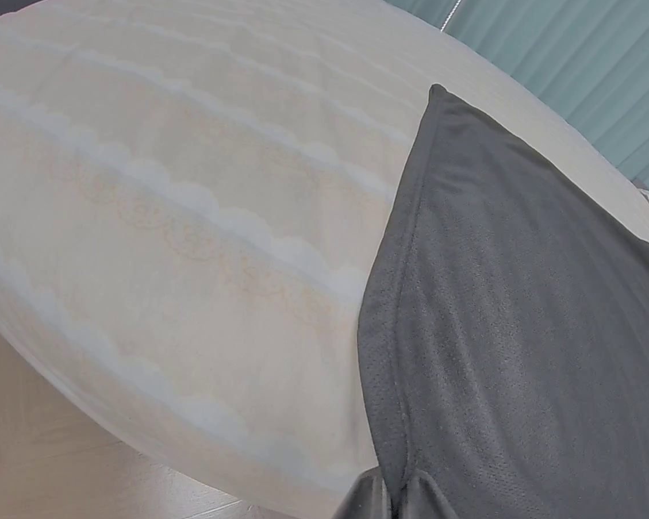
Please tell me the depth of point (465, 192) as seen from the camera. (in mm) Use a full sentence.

From the lens, point (465, 192) is about 209 mm away.

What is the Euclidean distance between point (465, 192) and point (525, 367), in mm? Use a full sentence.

Going straight from point (465, 192) to point (525, 367) covers 135 mm.

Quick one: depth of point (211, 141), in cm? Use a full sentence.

The estimated depth of point (211, 141) from the camera is 16.8 cm.

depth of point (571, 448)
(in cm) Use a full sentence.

From the viewpoint of this photo, point (571, 448) is 10.7 cm away.

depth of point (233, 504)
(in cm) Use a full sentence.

Relative to the camera, point (233, 504) sits at a depth of 36.7 cm.

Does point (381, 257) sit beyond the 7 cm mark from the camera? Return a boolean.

true

